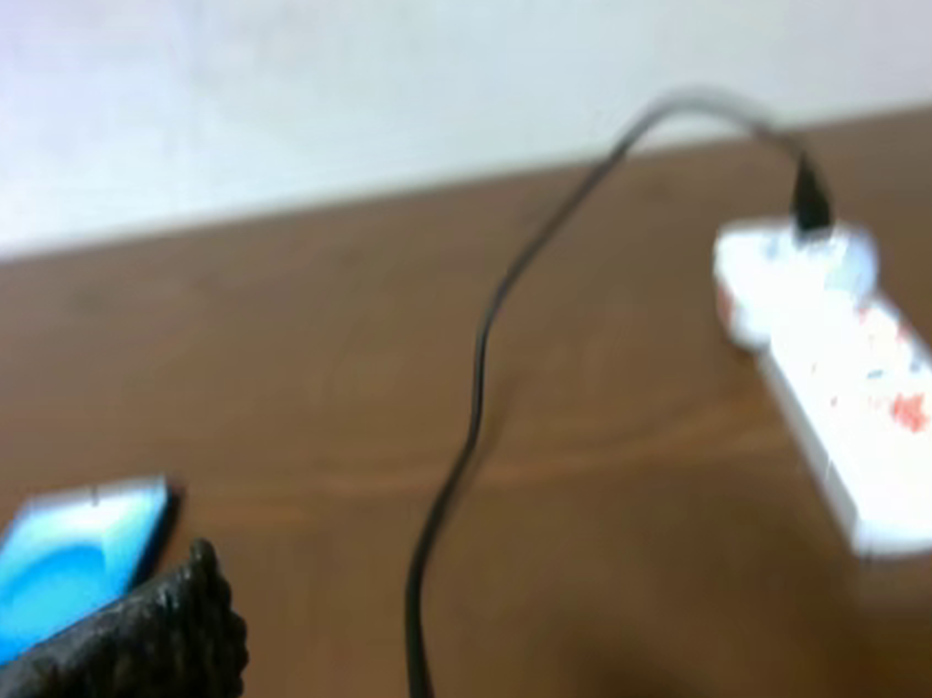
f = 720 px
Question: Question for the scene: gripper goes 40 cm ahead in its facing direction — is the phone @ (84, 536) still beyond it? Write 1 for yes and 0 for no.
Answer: 0

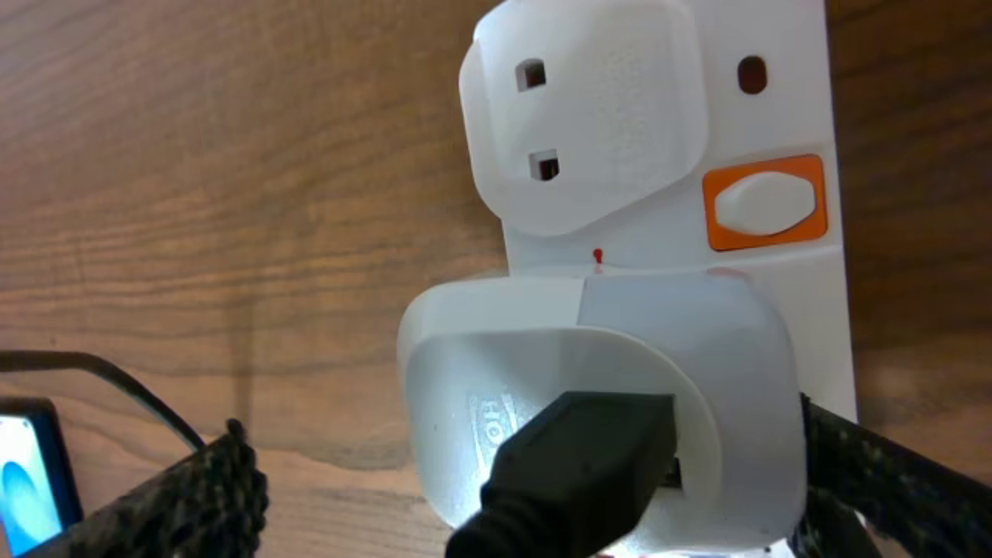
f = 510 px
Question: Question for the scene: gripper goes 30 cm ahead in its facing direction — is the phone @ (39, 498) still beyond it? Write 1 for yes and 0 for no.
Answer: 0

